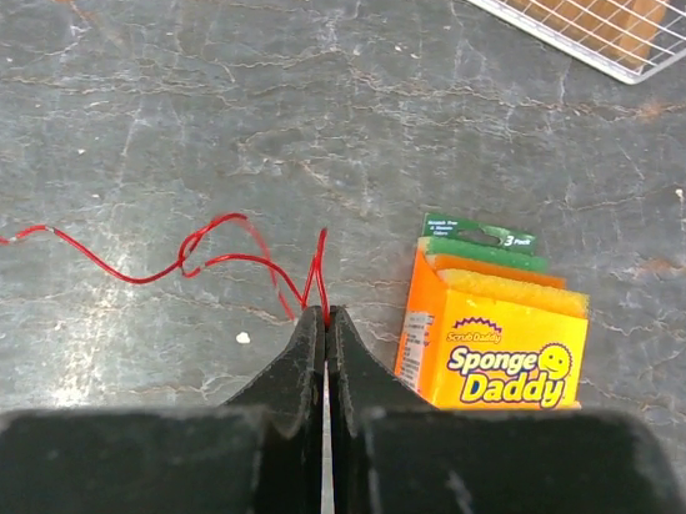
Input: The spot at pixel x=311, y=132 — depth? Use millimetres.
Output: 282 millimetres
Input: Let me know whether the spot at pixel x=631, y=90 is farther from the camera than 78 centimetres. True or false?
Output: False
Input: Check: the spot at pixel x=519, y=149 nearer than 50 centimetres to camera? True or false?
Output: True
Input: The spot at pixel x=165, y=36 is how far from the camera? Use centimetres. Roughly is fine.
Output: 27 centimetres
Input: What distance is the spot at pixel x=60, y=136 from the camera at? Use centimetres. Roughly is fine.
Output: 26 centimetres
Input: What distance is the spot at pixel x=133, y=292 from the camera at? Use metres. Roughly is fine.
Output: 0.26 metres
